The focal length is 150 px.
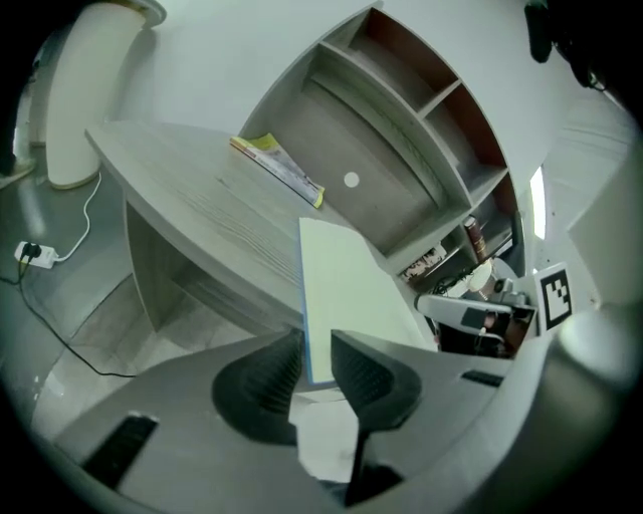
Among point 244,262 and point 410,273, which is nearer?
point 244,262

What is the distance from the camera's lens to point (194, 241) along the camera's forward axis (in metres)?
0.09

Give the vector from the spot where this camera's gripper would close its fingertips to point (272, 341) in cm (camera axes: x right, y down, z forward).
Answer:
(-3.4, -0.3, -3.0)

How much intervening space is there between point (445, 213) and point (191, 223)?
0.63 m

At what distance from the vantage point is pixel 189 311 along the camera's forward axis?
51.7 centimetres

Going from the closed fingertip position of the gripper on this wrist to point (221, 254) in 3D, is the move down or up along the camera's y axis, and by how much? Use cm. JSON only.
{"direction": "up", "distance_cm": 5.5}

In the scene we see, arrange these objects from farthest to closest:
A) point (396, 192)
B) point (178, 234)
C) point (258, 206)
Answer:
point (396, 192) → point (258, 206) → point (178, 234)

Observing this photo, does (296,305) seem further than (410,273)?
No

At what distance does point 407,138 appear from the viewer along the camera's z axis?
342 mm

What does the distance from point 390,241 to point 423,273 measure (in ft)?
0.81

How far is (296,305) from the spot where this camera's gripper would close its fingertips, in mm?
29

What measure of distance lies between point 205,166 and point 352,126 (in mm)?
426

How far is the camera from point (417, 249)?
1.462 ft

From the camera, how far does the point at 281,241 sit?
0.16 m

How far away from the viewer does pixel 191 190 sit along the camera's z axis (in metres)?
0.11

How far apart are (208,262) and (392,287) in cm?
34.6

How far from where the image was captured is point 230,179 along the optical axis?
0.564 feet

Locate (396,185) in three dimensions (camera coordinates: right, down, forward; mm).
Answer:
(262, -239, 446)

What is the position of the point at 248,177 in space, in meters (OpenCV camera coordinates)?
(-0.110, -0.127, 0.213)

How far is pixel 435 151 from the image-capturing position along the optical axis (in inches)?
11.32

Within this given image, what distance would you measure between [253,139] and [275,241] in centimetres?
39.0

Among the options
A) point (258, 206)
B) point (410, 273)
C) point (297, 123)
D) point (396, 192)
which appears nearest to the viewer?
point (258, 206)

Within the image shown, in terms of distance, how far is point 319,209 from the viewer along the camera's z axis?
362 millimetres

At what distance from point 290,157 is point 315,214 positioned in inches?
10.57

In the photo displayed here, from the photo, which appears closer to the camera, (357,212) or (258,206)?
(258,206)

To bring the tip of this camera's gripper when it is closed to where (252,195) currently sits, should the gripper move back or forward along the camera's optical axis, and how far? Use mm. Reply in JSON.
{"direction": "forward", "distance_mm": 73}

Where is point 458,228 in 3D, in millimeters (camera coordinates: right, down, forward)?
(461, -92, 387)
